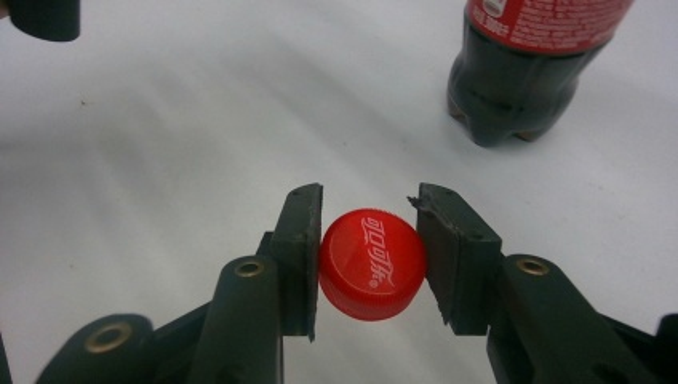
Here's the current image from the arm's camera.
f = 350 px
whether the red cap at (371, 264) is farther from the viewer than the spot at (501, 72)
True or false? false
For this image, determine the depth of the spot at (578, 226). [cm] It's roughly 16.8 centimeters from the lens.
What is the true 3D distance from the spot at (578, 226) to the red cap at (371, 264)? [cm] roughly 13.7 centimeters
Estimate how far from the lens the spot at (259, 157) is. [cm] The camera is 21.0 centimeters from the spot at (259, 157).
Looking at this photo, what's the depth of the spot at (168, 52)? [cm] Depth: 27.7 centimeters.
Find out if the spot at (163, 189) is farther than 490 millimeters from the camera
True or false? false
